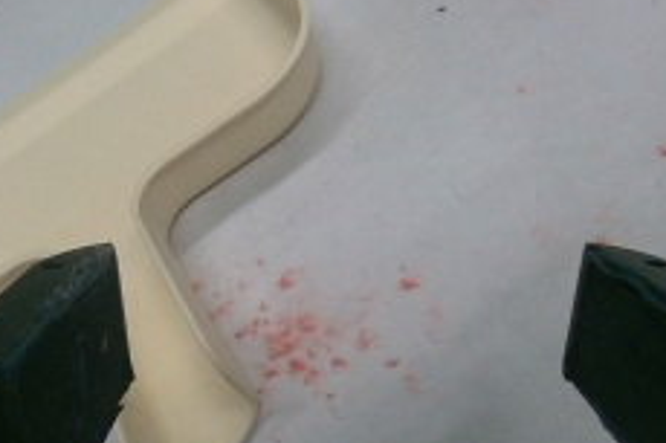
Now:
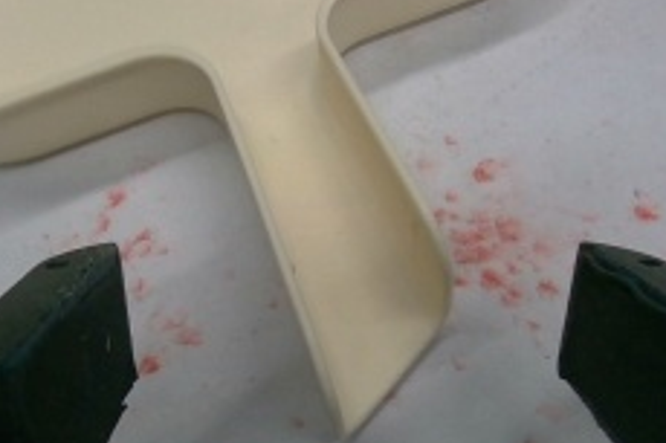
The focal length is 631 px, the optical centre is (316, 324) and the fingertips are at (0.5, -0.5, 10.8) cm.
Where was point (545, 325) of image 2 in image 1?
[340, 393]
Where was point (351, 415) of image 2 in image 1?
out of view
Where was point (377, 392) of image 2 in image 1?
out of view
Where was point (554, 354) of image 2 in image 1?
[349, 414]
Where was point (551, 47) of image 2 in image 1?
[331, 166]
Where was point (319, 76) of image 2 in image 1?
[141, 252]
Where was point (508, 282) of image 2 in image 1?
[308, 365]
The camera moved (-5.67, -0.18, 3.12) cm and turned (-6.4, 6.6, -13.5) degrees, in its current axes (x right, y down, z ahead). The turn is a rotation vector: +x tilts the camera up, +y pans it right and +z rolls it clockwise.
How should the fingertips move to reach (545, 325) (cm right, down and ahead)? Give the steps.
Match in image 1: (340, 393)
Lens distortion: small
Without the rotation = (340, 393) rotated by (6.4, -6.6, 13.5) degrees = (259, 318)
Parallax in x = 259 - 545 = -286 px
Pixels from centre = 259 - 316 = -57 px
Depth = (focal length × move right - pixels from centre × move ahead) / parallax = (631 × (-5.67) - (-57) × 3.12) / (-286) = (-3577.77 - (-177.84)) / (-286) = -3399.93 / (-286) = 11.9 cm
Right of the camera = (x - centre x) × depth / focal length = (545 - 316) × 11.9 / 631 = 4.3 cm
Down from the camera = (y - centre y) × depth / focal length = (325 - 324) × 11.9 / 631 = 0.0 cm
Offset = (right, down, depth) - fingertips = (4.3, 0.0, 11.9) - (0.5, -0.5, 10.8) = (3.8, 0.5, 1.1) cm
Would the fingertips close on that exact spot? maybe
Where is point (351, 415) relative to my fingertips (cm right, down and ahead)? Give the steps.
Match in image 1: out of view, so can't triangulate
Depth ≈ 11.4 cm
Right of the camera = (x - centre x) × depth / focal length = (351 - 316) × 11.4 / 631 = 0.6 cm
Down from the camera = (y - centre y) × depth / focal length = (415 - 324) × 11.4 / 631 = 1.6 cm
Offset = (right, down, depth) - fingertips = (0.6, 1.6, 11.4) - (0.5, -0.5, 10.8) = (0.1, 2.1, 0.6) cm
Would the fingertips close on that exact spot? no
